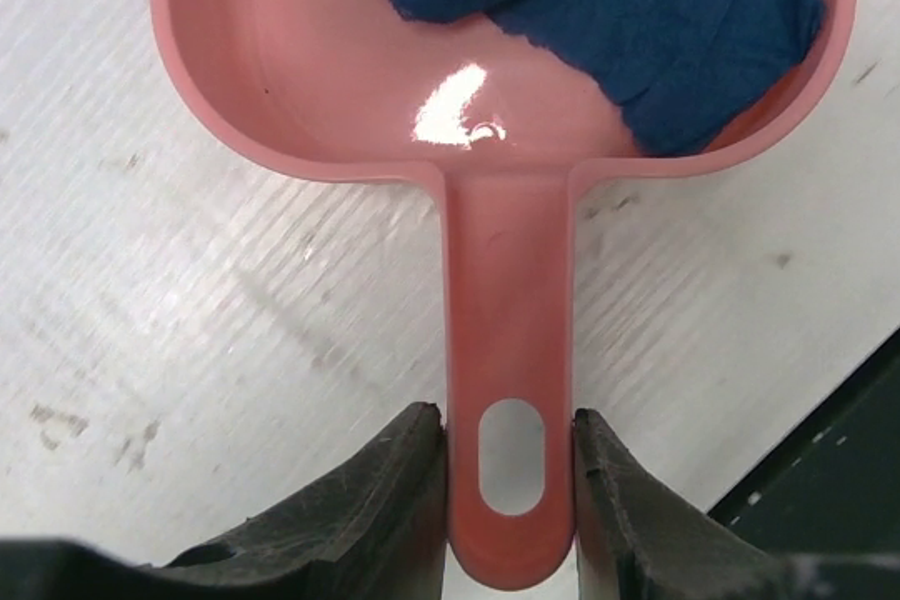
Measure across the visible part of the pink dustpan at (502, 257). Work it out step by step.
Actual span ~ 11.6 cm
Edge pixels: (502, 34), (502, 587)
Span in pixels = 587 - 34 = 553 px
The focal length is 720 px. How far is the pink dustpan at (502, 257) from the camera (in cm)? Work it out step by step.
Distance from the camera = focal length * actual span / span in pixels = 720 * 11.6 / 553 = 15.1 cm
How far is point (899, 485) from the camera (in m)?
0.204
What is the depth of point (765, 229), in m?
0.187
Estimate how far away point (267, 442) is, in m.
0.193
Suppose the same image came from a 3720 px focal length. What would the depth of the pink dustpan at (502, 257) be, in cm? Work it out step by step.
Distance from the camera = focal length * actual span / span in pixels = 3720 * 11.6 / 553 = 78.0 cm
